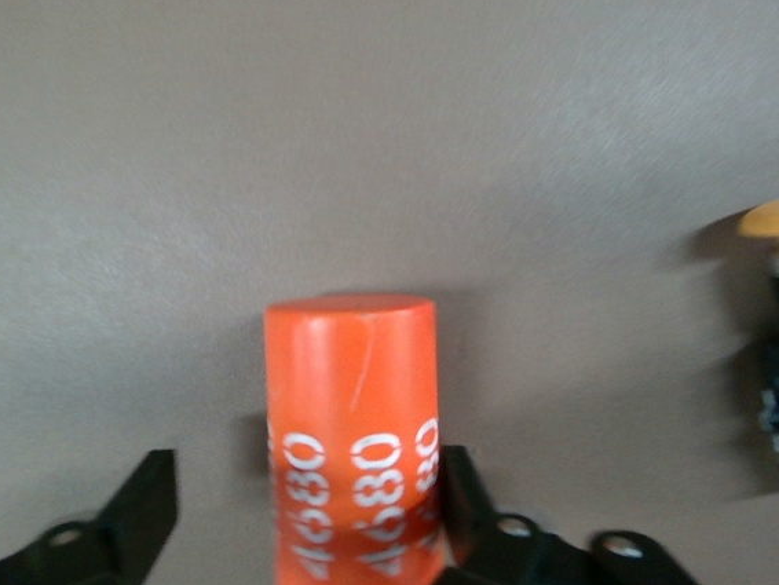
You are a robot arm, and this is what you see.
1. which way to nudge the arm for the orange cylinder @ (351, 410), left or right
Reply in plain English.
Confirmed: right.
